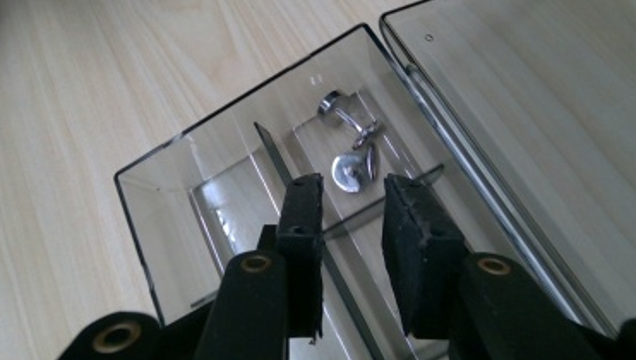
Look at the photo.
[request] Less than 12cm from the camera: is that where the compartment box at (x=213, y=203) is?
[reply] no
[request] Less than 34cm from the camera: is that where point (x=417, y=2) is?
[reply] yes
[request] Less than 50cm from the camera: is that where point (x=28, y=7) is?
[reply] yes
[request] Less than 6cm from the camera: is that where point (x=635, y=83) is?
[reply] no
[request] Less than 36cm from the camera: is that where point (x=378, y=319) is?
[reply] yes
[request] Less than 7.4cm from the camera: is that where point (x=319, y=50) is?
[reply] no
